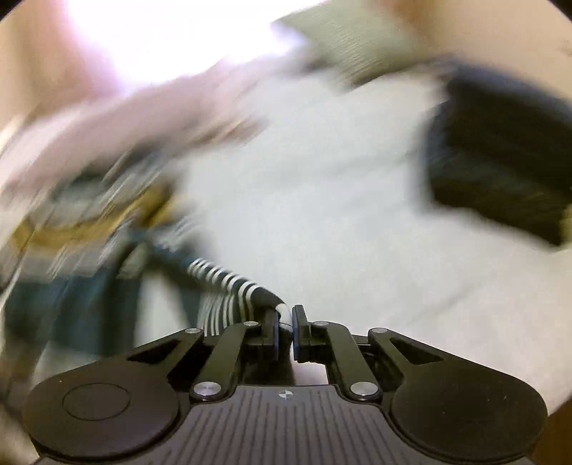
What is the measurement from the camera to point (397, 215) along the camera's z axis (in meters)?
0.392

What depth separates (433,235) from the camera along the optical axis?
36.3 centimetres

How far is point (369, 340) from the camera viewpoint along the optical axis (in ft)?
0.289

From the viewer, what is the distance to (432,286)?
0.315m

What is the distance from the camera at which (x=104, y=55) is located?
0.980 meters

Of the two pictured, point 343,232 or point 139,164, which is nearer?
point 343,232

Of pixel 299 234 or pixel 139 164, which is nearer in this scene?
pixel 299 234

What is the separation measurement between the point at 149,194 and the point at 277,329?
440 millimetres

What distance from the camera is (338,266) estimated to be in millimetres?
335

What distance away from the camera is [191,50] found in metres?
1.171

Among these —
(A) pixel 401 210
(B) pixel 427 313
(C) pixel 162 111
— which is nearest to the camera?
(B) pixel 427 313

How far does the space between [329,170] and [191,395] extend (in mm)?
455

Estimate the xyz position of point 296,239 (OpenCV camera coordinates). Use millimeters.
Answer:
(17, -11, 368)

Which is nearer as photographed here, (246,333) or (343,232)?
(246,333)

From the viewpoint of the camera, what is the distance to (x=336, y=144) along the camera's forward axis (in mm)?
507

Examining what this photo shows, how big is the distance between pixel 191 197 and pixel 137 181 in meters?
0.165

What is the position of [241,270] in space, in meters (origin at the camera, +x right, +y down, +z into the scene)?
(-0.054, 0.030, 0.345)

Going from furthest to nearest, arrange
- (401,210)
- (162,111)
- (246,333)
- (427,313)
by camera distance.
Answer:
(162,111)
(401,210)
(427,313)
(246,333)

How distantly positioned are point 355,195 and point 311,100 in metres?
0.369

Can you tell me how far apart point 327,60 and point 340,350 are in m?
0.779

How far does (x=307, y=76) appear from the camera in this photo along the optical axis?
0.759m

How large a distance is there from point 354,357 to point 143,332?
0.879 ft

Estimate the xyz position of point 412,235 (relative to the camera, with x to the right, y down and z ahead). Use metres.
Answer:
(0.191, -0.018, 0.365)
